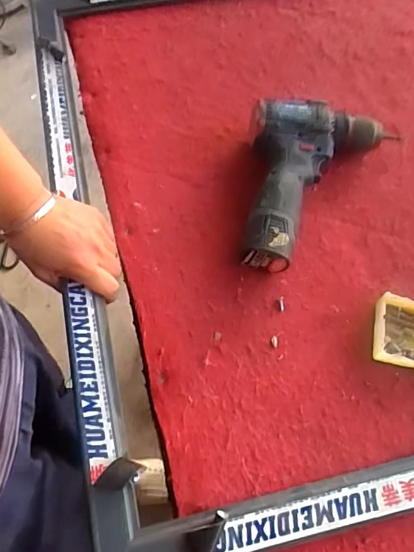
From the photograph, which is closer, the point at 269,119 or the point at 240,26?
the point at 269,119

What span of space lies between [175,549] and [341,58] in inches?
23.53

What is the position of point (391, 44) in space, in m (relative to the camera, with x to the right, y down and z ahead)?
(0.269, -0.339, 0.633)

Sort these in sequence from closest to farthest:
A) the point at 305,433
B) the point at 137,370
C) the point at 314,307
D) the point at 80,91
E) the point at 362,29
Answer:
the point at 305,433
the point at 314,307
the point at 80,91
the point at 362,29
the point at 137,370

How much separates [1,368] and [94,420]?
11.2 cm

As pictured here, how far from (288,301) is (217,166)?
0.183 meters

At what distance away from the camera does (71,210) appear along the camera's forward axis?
0.428 meters

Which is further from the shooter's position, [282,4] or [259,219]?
[282,4]

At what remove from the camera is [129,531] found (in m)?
0.348

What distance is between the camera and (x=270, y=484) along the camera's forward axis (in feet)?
1.232

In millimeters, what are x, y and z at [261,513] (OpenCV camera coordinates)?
(45, 195, 356)

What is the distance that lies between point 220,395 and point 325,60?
46.7 centimetres

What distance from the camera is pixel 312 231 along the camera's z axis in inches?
18.83

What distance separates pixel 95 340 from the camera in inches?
16.23

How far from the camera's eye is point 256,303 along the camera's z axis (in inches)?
17.40

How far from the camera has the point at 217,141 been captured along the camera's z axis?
0.527 meters

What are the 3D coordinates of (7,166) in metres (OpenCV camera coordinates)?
(-0.171, -0.093, 0.371)

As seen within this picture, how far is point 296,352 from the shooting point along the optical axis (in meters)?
0.422

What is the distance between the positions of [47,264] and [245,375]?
0.217 metres

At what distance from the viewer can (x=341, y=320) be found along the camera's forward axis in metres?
0.438

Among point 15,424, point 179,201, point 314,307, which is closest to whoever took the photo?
point 15,424

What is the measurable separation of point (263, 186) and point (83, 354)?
0.816 ft
